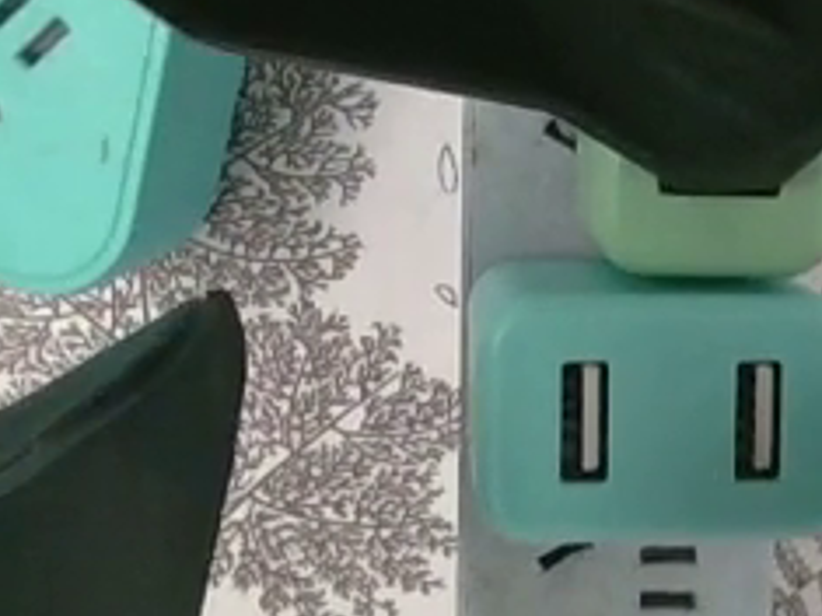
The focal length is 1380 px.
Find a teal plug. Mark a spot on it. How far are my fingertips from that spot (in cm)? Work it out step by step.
Where the fingertips would meet: at (575, 340), depth ≈ 14.9 cm
Teal plug: at (641, 411), depth ≈ 14.2 cm
Ahead = object depth - fingertip depth = 14.2 - 14.9 = -0.7 cm
Right of the fingertips ≈ 0.7 cm
Down from the fingertips ≈ 0.6 cm
Total distance = √(ahead² + right² + down²) = √((-0.7)² + 0.7² + 0.6²) = 1.2 cm
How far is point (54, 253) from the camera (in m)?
0.179
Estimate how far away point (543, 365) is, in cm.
14.2
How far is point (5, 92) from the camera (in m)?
0.176
